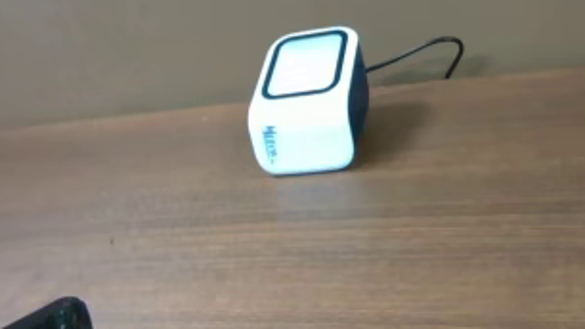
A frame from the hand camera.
### Work out how far the point at 44,35 is from the camera's viewpoint. Measure in meters. Just the number.
0.797

### Work out how far the point at 106,220 is from the camera's viewpoint. Measure in meters. Just the number.
0.576

### Work out how far the point at 308,249 is from the camera's viewpoint. Measure in meters. Just the number.
0.450

### Work out how far the point at 509,209 is from the camera's viewpoint. Measure in meters. Just the number.
0.416

### Work out how far the point at 517,16 is from the camera's viewpoint. Measure in meters. Just the number.
0.580

